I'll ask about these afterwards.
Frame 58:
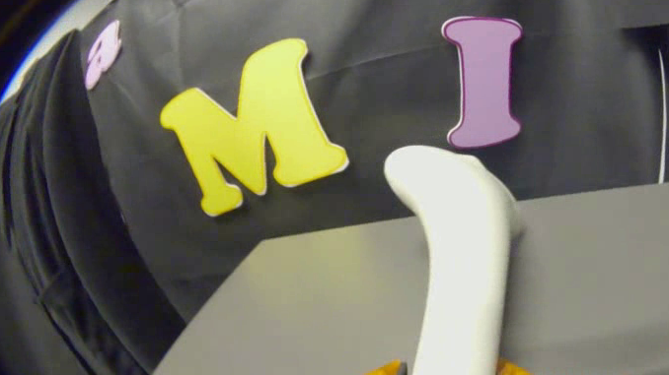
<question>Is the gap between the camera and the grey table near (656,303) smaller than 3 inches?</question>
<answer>no</answer>
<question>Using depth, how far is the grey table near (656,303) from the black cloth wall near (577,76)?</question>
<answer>around 19.5 inches</answer>
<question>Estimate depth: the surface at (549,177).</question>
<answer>around 20.0 inches</answer>
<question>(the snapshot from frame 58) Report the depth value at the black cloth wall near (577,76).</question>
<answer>around 15.9 inches</answer>
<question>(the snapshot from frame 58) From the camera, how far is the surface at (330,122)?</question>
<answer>around 22.6 inches</answer>
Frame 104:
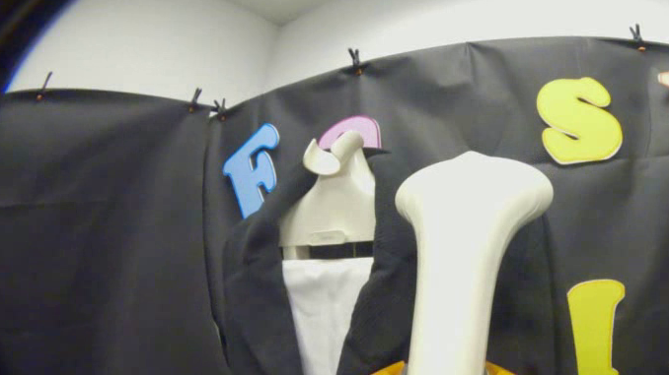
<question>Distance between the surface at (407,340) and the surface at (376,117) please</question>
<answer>around 27.8 inches</answer>
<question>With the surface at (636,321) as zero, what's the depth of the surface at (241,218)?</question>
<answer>around 25.8 inches</answer>
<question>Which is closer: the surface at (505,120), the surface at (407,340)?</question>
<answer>the surface at (407,340)</answer>
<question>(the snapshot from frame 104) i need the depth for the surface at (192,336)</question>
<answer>around 32.5 inches</answer>
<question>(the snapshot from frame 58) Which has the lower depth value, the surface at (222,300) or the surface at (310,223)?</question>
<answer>the surface at (222,300)</answer>
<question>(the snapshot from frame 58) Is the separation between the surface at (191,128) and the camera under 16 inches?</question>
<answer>no</answer>
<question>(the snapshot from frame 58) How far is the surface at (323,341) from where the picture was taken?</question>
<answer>around 7.2 inches</answer>
